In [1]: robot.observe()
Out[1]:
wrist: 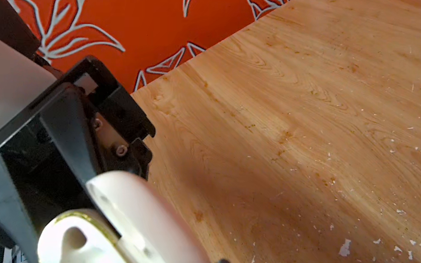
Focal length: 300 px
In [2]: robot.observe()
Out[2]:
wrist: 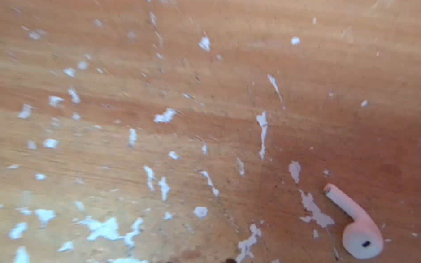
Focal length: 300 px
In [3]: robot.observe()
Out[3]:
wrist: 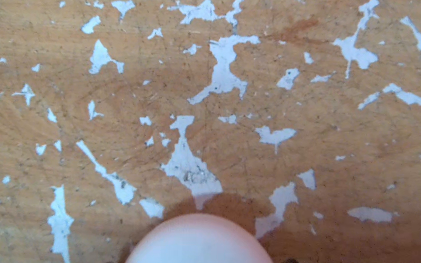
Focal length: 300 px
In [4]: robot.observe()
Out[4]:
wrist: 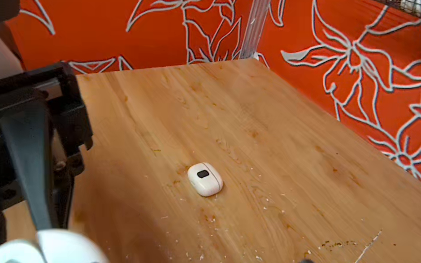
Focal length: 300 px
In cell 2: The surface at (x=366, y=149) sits 0.157 meters from the camera.
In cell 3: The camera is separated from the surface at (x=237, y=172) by 0.111 meters.
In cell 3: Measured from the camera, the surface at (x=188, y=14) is 0.125 meters away.
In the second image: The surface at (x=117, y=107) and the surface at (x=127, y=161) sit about 0.029 meters from each other.
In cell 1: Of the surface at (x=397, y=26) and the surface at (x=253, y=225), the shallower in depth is the surface at (x=253, y=225).
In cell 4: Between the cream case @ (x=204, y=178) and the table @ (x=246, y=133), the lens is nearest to the cream case.
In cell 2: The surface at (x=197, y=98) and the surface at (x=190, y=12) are 0.049 meters apart.
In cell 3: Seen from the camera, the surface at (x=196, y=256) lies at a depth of 0.084 meters.
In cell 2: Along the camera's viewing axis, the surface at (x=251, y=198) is 0.156 meters out.
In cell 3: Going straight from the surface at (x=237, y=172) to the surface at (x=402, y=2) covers 0.099 meters.
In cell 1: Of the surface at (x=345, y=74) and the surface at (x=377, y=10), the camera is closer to the surface at (x=345, y=74).
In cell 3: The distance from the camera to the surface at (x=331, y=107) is 0.117 meters.
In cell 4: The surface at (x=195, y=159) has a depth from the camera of 0.517 meters.
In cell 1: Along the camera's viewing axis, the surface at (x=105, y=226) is 0.103 meters out.
